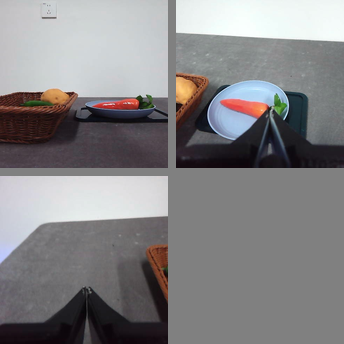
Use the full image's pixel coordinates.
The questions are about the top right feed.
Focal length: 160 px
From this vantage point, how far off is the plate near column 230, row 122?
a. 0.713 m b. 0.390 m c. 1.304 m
b
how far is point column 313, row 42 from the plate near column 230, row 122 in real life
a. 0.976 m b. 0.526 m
b
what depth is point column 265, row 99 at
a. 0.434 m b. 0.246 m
a
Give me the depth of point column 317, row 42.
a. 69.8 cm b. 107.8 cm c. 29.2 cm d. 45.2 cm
a
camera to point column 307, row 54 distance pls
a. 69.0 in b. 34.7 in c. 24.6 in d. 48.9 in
c
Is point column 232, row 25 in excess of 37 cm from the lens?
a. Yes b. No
a
